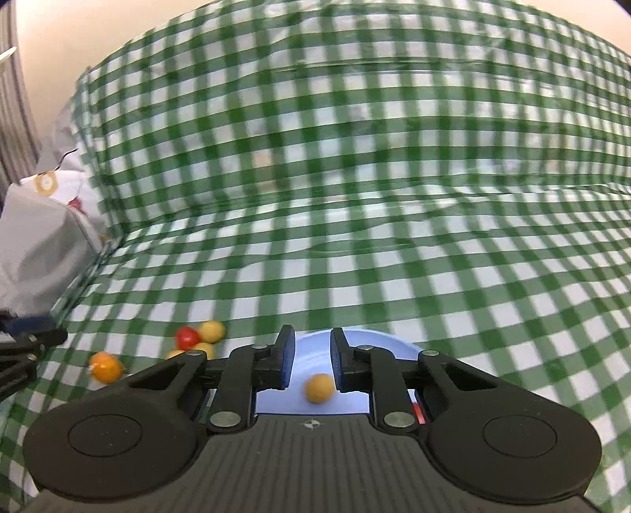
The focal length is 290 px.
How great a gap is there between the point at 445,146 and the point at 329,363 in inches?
17.95

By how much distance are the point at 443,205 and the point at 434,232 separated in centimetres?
7.5

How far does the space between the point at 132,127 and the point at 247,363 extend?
60.1cm

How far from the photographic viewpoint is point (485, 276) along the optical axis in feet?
1.10

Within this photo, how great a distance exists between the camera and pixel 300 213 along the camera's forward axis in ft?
1.64

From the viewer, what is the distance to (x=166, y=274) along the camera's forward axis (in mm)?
431

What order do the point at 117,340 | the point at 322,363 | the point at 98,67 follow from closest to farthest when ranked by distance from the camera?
the point at 322,363, the point at 117,340, the point at 98,67

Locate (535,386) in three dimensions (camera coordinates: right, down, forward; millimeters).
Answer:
(221, 122, 213)

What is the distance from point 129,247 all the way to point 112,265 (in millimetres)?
60

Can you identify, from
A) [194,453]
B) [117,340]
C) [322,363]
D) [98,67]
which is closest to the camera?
[194,453]

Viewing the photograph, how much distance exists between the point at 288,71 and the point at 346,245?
32.6 centimetres

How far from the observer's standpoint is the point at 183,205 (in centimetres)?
55.7

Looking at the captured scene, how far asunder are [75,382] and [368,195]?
56.4cm

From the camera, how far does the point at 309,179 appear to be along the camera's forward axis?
53.9cm

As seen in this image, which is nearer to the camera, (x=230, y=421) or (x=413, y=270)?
(x=230, y=421)

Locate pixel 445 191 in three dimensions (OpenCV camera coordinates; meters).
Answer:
(0.248, -0.136, 0.502)

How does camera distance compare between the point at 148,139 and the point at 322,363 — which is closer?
the point at 322,363

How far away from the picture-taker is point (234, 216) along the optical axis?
53.8cm

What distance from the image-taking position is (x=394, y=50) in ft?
1.37

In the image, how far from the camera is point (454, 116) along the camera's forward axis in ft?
1.51

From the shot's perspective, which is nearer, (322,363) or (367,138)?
(322,363)

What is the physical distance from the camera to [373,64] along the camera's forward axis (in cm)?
43.4

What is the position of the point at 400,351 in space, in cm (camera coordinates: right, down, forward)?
(8.1, 8.2, 26.1)
